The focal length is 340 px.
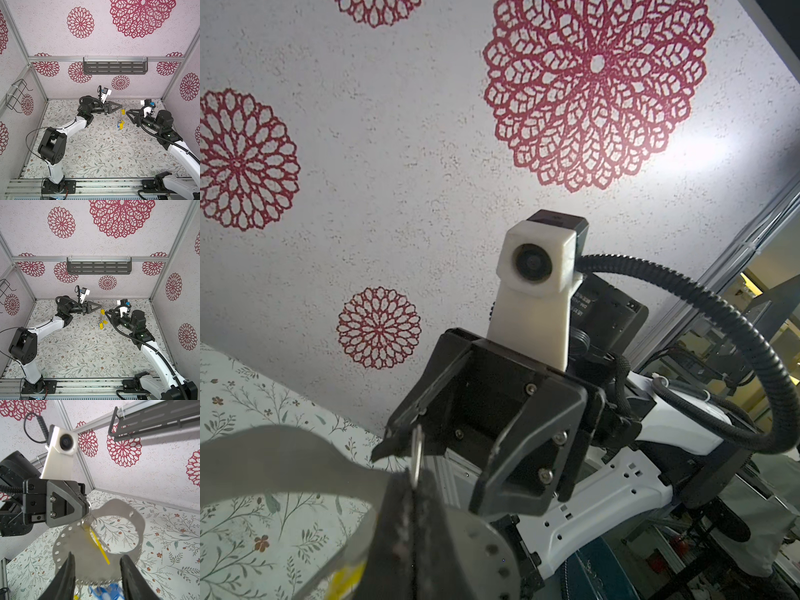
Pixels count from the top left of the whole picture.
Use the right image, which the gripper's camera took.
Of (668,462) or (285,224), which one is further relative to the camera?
(285,224)

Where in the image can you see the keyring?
[219,463]

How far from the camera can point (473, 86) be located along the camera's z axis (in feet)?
1.85

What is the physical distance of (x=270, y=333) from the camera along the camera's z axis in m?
0.58

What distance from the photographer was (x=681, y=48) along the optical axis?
2.150 ft

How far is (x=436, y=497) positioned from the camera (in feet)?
0.26

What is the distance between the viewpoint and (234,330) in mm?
552

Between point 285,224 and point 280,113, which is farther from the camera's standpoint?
point 285,224

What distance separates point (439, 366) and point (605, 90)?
0.62m

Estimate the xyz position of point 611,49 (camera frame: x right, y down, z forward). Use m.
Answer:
(0.175, -0.388, 0.619)

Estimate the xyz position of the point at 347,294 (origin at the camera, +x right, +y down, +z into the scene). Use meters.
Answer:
(-0.297, -0.009, 0.604)

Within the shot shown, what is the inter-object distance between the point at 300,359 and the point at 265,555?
35.0 cm

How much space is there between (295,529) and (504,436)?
16.18 inches

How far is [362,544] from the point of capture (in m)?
0.41

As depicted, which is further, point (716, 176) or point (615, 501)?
point (716, 176)

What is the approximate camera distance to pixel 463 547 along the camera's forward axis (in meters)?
0.15

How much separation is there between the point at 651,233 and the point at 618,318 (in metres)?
0.56

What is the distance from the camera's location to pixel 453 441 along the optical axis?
21.4cm
